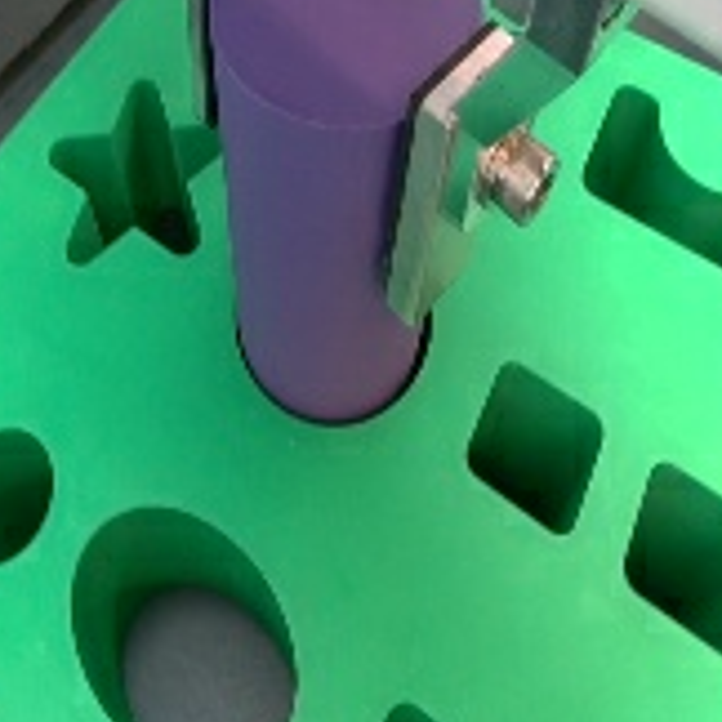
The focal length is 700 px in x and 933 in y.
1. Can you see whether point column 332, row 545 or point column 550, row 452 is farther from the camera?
Point column 550, row 452
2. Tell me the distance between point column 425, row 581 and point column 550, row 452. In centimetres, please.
5.6 cm
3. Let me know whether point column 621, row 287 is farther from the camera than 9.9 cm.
Yes
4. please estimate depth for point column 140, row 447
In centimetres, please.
16.9 cm
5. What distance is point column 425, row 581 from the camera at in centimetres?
16.2 cm
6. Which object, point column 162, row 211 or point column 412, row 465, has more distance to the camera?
Point column 162, row 211
